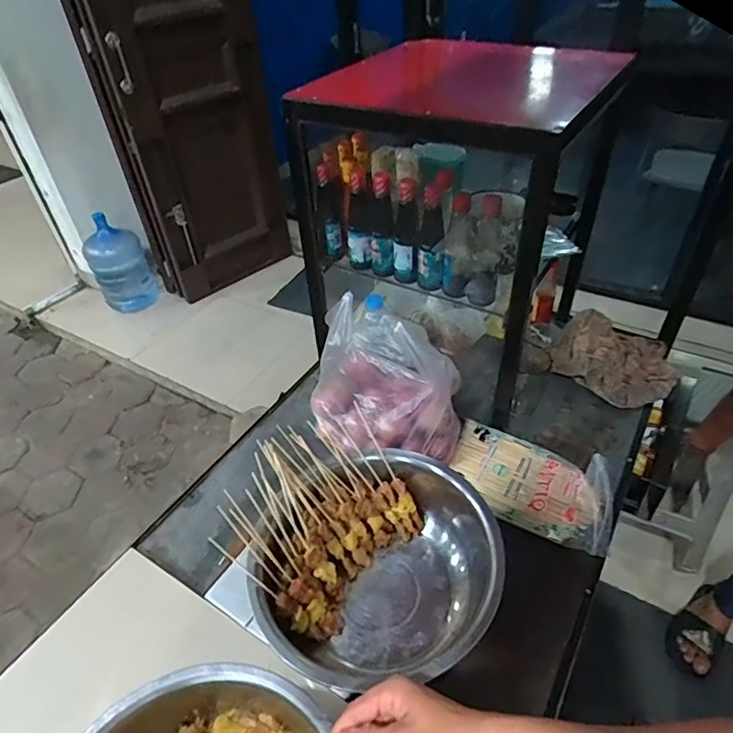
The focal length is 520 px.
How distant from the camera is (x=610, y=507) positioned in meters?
0.755

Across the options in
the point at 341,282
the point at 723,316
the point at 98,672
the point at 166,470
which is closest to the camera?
the point at 98,672

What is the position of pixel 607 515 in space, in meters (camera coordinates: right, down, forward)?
(0.347, 0.215, 0.747)

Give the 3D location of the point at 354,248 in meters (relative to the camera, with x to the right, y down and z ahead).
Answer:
(-0.020, -0.187, 0.823)

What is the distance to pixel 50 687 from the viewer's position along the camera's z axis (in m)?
0.629

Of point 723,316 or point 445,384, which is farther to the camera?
point 723,316

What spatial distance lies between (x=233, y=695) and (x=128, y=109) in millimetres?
2201

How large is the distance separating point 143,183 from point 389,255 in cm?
196.0

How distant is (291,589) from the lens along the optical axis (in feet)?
2.098

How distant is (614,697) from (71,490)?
1.930 m

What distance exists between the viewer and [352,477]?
28.62 inches

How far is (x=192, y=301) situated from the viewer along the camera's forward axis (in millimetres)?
2727

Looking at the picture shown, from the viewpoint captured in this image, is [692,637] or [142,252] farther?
[142,252]

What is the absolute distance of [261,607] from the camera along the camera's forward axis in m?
0.581

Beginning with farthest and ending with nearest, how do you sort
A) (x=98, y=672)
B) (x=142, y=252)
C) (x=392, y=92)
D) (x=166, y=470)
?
1. (x=142, y=252)
2. (x=166, y=470)
3. (x=392, y=92)
4. (x=98, y=672)

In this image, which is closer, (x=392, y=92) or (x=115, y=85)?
(x=392, y=92)

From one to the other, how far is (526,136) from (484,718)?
0.551 m

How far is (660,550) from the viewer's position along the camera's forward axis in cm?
159.5

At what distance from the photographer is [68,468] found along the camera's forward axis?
2.065 meters

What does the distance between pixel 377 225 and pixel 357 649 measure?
57.8cm

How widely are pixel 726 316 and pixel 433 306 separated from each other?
1.911 meters

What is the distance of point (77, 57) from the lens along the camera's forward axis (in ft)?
6.587

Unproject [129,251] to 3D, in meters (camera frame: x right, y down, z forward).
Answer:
(-1.179, -0.575, 2.584)
